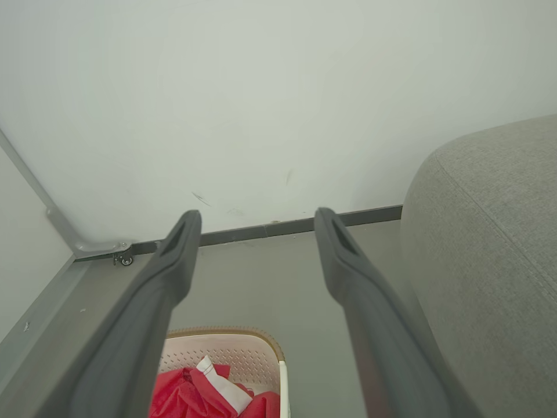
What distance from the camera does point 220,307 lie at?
73.2cm

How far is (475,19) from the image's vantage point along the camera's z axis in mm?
592

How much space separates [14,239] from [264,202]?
0.736 meters

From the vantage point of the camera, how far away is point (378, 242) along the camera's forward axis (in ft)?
2.666

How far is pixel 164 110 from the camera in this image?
2.333 feet

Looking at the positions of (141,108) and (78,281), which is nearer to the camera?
(141,108)

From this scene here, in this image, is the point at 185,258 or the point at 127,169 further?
the point at 127,169

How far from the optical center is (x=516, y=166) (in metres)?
0.345

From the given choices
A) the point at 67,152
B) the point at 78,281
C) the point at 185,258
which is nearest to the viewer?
the point at 185,258

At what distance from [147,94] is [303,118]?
38.7cm

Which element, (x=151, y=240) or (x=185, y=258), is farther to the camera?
(x=151, y=240)

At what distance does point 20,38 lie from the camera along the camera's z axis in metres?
0.624

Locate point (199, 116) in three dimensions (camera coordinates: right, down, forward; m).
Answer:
(-0.196, -0.231, 0.717)

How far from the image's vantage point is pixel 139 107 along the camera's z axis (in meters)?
0.708

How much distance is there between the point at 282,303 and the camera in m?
0.707

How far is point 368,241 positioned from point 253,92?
1.615ft

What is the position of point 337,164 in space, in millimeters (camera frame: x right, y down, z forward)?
(154, -117, 779)

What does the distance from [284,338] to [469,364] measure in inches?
15.17

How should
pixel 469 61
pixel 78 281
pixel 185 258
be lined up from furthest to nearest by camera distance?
1. pixel 78 281
2. pixel 469 61
3. pixel 185 258

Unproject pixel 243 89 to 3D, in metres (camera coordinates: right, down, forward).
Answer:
(-0.081, -0.278, 0.680)

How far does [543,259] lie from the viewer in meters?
0.263

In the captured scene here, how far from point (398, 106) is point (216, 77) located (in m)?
0.416

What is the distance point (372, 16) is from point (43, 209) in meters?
1.038
